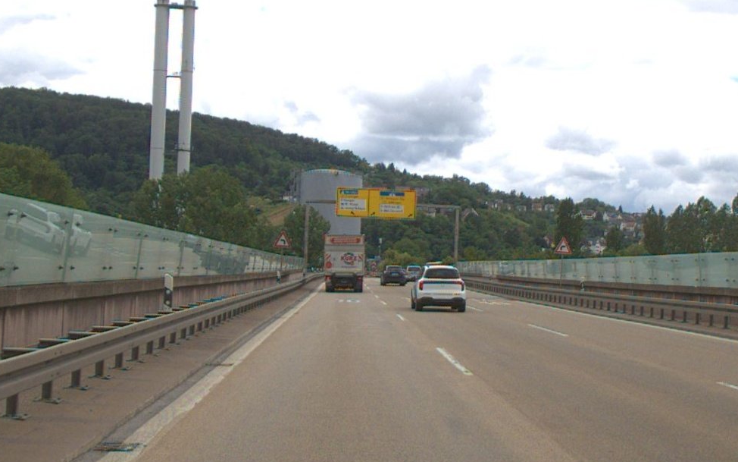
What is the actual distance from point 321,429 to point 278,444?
100 cm

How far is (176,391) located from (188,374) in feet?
6.20

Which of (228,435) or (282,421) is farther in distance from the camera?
(282,421)

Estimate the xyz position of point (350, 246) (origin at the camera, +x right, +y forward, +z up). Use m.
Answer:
(-1.15, 76.47, -0.95)

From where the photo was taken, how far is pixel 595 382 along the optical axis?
1737 centimetres

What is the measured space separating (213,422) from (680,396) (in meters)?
6.48

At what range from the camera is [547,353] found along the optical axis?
23.6m

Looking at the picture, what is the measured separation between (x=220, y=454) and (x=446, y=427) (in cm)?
289

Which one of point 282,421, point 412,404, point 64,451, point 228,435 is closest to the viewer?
point 64,451

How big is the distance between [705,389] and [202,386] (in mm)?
6759

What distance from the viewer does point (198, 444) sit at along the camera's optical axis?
10655 mm

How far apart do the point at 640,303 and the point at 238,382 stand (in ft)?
89.1

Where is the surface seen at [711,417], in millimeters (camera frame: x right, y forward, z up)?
(3710, 13173, -1925)

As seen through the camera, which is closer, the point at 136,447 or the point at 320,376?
the point at 136,447

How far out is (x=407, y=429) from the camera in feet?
39.2

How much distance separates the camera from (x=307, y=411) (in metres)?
13.3

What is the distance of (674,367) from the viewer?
66.6 feet

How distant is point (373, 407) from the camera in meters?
13.8

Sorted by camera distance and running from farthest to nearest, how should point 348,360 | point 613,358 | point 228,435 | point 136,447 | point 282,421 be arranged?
point 613,358, point 348,360, point 282,421, point 228,435, point 136,447

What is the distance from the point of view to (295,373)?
59.6 feet

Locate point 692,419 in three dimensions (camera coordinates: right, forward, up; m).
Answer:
(3.47, 13.03, -1.92)

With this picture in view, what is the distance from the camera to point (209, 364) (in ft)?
61.7

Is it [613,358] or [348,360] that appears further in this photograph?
[613,358]
